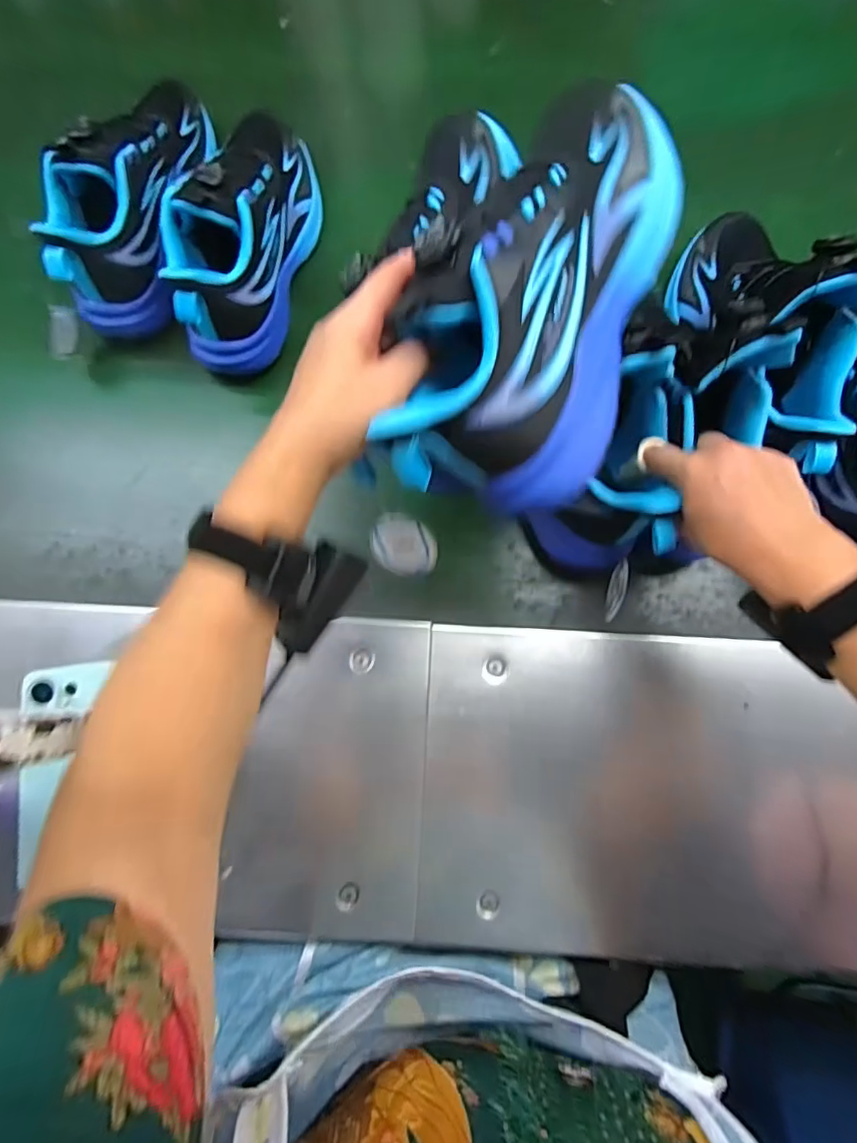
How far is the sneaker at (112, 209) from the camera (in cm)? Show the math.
Edge pixels: (173, 79), (105, 338)
True size across the view ≈ 24.1 cm
Size in the image = √((173 - 105)² + (338 - 79)²) = 268 px
Focal length ≈ 540 px
Distance from the camera = focal length · true size / size in the image = 540 · 24.1 / 268 = 48.6 cm
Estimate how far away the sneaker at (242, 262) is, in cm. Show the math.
Edge pixels: (275, 118), (195, 360)
True size across the view ≈ 22.3 cm
Size in the image = √((275 - 195)² + (360 - 118)²) = 255 px
Distance from the camera = focal length · true size / size in the image = 540 · 22.3 / 255 = 47.2 cm
